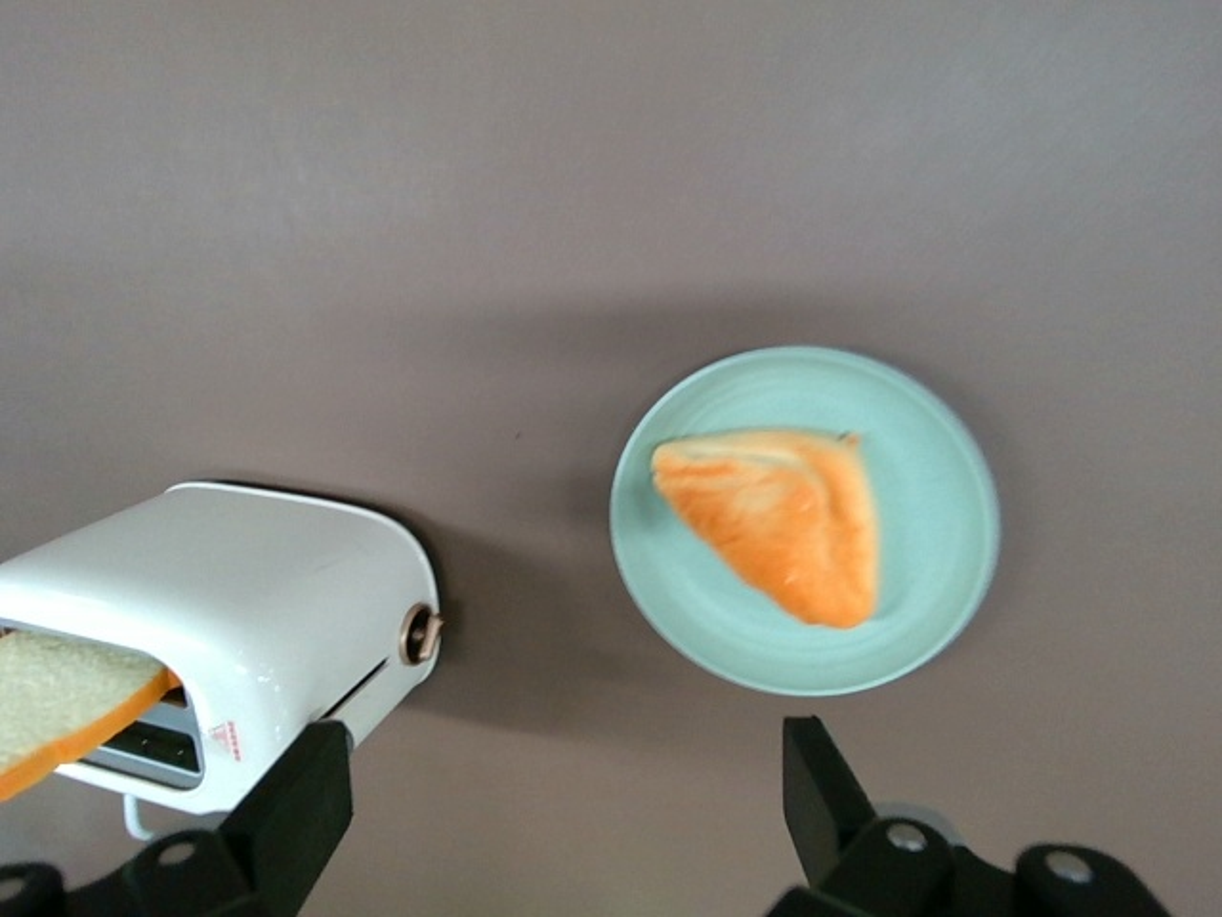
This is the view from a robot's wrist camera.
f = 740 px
30 cm wide hole, the green plate pass or not Yes.
What distance separates the green plate from the camera, in cm? Digits only. 37.6
